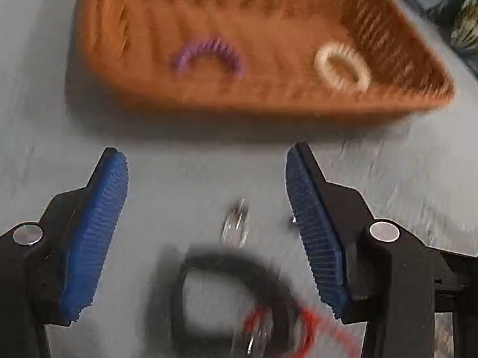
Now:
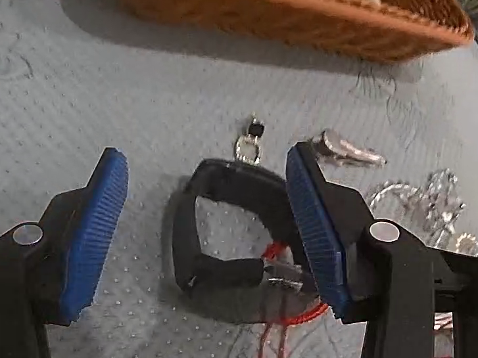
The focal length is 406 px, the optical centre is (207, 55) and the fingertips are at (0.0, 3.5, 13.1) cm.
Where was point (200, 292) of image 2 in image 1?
[187, 353]
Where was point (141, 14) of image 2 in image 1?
[140, 111]
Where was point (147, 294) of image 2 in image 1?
[144, 354]
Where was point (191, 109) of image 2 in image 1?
[183, 200]
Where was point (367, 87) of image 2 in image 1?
[352, 154]
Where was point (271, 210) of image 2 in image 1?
[254, 278]
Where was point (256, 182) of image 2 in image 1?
[239, 261]
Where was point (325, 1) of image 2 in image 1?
[298, 101]
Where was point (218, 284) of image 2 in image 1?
[207, 341]
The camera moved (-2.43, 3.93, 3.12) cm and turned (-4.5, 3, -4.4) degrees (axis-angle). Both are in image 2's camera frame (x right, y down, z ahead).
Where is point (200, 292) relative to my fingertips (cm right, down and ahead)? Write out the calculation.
Match in image 1: (187, 353)
Lens distortion: too large to triangulate
Depth ≈ 12.9 cm
Right of the camera ≈ -0.3 cm
Down from the camera ≈ 8.6 cm
Offset = (right, down, depth) − fingertips = (-0.3, 8.6, 12.9) − (0.0, 3.5, 13.1) = (-0.3, 5.1, -0.2) cm
Between the fingers? no
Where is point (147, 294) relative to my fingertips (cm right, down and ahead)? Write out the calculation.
Match in image 1: (144, 354)
Lens distortion: too large to triangulate
Depth ≈ 13.6 cm
Right of the camera ≈ -2.3 cm
Down from the camera ≈ 9.3 cm
Offset = (right, down, depth) − fingertips = (-2.3, 9.3, 13.6) − (0.0, 3.5, 13.1) = (-2.3, 5.8, 0.5) cm
Between the fingers? no
